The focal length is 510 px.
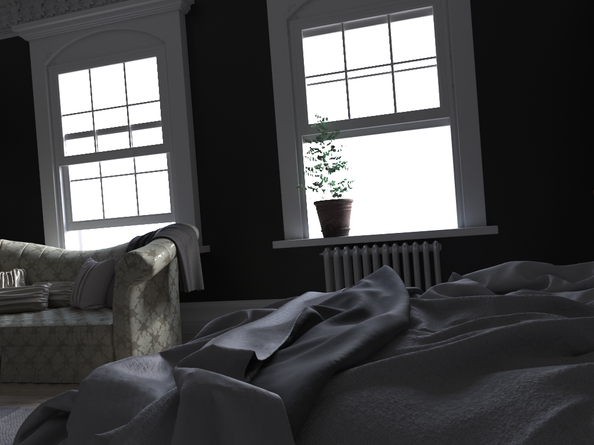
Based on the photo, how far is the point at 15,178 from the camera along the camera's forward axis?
5960mm

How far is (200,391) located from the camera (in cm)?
84

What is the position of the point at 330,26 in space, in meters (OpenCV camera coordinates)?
(0.32, -1.94, 4.85)

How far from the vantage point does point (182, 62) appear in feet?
17.1

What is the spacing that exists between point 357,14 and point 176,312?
315 cm

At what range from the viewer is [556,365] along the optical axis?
3.79 ft

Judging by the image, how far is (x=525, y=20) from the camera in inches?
176

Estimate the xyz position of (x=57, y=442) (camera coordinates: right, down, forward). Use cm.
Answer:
(-50, 44, 108)

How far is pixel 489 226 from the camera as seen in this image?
433cm

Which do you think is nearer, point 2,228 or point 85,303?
point 85,303

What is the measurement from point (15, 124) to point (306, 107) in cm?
350

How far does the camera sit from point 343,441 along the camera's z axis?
878 millimetres

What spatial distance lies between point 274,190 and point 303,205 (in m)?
0.37

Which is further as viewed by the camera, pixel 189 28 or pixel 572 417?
pixel 189 28

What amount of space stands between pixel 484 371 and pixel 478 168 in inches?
143

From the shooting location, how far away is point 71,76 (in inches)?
221

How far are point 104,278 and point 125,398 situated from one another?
367cm

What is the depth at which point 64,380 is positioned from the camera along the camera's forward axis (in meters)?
3.79

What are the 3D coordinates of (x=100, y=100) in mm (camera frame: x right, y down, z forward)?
(-2119, -1424, 5533)

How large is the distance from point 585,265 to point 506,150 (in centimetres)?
281

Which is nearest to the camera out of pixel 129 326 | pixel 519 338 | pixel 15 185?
pixel 519 338

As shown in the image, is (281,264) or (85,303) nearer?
(85,303)

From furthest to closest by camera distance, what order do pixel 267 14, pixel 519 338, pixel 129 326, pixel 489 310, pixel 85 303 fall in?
pixel 267 14, pixel 85 303, pixel 129 326, pixel 489 310, pixel 519 338
